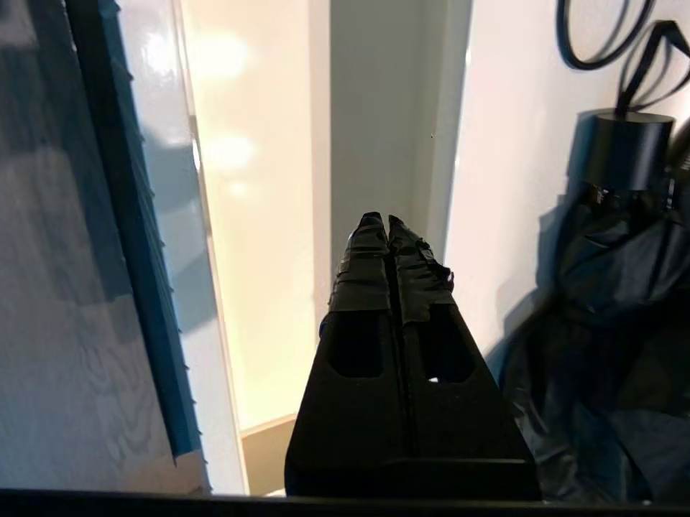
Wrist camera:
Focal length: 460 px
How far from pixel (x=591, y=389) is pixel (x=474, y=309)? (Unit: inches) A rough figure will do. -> about 3 inches
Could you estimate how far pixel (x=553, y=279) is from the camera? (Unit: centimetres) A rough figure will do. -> about 32 centimetres
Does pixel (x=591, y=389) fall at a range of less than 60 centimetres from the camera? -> yes
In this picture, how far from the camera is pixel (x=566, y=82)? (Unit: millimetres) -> about 253 millimetres
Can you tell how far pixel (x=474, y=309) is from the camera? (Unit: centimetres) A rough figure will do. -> about 29 centimetres
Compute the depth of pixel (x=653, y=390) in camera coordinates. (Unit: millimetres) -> about 247 millimetres
